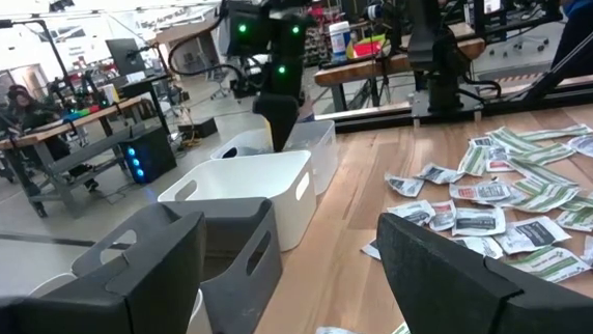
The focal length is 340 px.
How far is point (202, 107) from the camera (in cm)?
585.3
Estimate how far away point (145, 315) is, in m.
0.06
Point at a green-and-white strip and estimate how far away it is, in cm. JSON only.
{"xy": [579, 130], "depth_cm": 50.1}
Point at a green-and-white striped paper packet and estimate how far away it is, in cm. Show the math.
Pixel: (555, 152)
Edges: (521, 161), (571, 148)
Size in the image = sqrt((571 - 521)**2 + (161 - 148)**2) = 52 px
Actual size ~ 7.2 cm
Distance from the camera = focal length * actual size / size in the image = 340 * 7.2 / 52 = 47.1 cm
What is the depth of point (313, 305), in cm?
32.5
